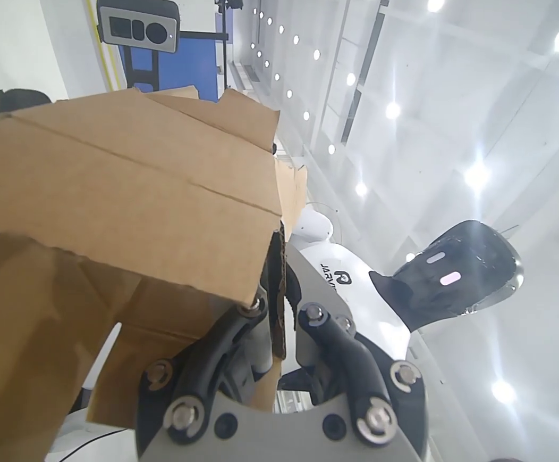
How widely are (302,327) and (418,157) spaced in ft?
15.81

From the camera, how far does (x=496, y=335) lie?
345.1 centimetres

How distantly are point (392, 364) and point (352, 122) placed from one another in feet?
18.30

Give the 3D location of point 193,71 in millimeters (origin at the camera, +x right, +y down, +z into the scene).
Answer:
(-912, -1692, 2751)

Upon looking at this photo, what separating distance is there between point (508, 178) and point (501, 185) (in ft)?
0.42

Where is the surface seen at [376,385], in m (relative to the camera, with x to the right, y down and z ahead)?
(0.025, 0.039, 0.061)

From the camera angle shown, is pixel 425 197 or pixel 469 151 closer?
pixel 469 151

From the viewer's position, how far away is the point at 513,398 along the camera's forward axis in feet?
10.63

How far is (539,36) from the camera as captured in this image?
265.5cm

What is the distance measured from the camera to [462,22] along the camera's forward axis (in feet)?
10.39

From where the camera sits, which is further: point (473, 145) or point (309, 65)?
point (309, 65)

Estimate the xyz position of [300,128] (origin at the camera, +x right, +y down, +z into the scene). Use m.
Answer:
(0.509, -2.488, 6.286)

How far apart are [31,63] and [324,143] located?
5.86 metres

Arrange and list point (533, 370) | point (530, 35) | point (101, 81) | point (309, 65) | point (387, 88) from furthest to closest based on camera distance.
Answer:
point (309, 65)
point (387, 88)
point (533, 370)
point (530, 35)
point (101, 81)

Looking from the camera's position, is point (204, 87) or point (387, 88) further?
point (387, 88)

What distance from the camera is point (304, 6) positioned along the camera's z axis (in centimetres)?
503.3

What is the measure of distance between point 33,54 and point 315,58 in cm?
591.2

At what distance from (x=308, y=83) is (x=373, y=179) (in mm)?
2607

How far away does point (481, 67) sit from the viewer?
3175 millimetres

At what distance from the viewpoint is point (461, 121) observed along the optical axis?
3553 millimetres

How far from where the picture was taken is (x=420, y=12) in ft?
11.52

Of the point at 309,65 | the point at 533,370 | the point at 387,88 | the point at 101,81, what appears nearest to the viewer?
the point at 101,81

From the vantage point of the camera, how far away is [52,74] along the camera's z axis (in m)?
0.50
